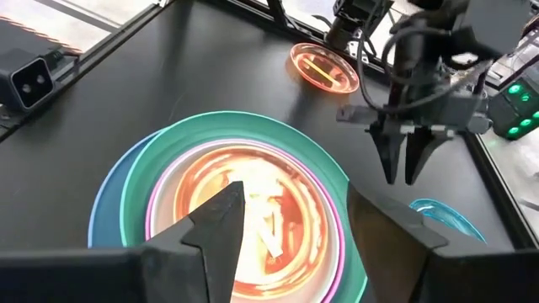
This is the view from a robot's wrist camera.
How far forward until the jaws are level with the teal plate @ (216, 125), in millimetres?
around 214 mm
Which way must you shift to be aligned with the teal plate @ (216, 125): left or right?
left
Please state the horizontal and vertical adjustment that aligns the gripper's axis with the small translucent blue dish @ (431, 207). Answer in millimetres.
242 mm right / 175 mm down
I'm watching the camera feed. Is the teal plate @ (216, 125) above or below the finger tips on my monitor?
above
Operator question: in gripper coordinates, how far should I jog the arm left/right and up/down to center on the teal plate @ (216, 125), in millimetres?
74 mm left / 27 mm down
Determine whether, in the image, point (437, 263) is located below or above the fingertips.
below
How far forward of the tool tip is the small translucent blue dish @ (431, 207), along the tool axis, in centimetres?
around 27.4 cm
